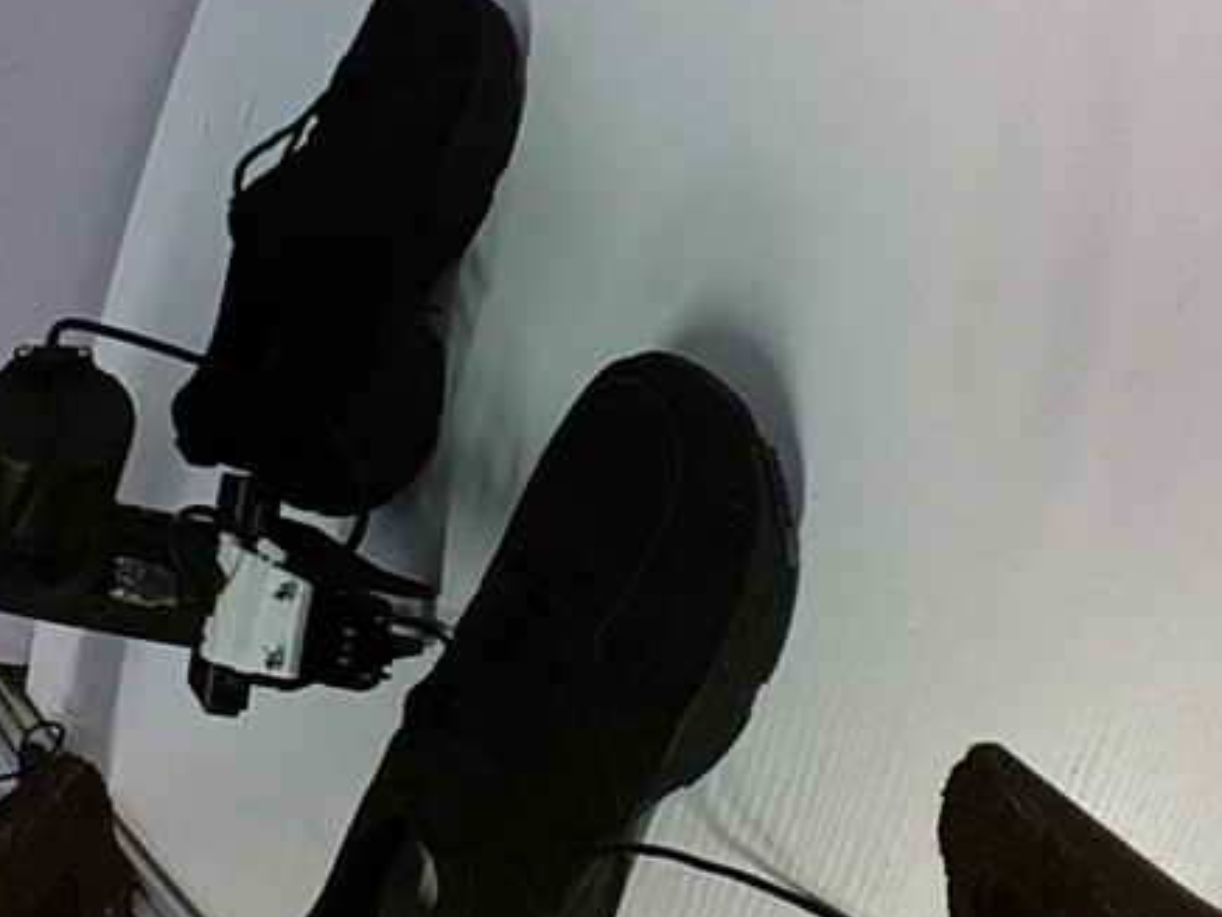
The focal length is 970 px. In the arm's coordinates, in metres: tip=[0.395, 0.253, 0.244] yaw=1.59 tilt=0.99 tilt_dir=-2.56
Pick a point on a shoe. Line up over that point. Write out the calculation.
Shoe: pixel (609, 660)
Spot straight below the gripper: (1011, 668)
Error right in the picture ~ -0.116 m
Error up in the picture ~ 0.011 m
Picture right, in the arm's axes = (cos(yaw), sin(yaw)) = (cos(1.59), sin(1.59)) = (-0.019, 1.000)
Picture up, in the arm's axes = (-sin(yaw), cos(yaw)) = (-1.000, -0.019)
Move = error right * picture right + error up * picture up = -0.116 * (-0.019, 1.000) + 0.011 * (-1.000, -0.019) = (-0.009, -0.116) m
Goal = tip + move = (0.395, 0.253) + (-0.009, -0.116) = (0.386, 0.137) m
Length of the move = sqrt((-0.009)**2 + (-0.116)**2) = 0.116 m
Lined up already (within 0.02 m)? 0.116 >= 0.02, so no
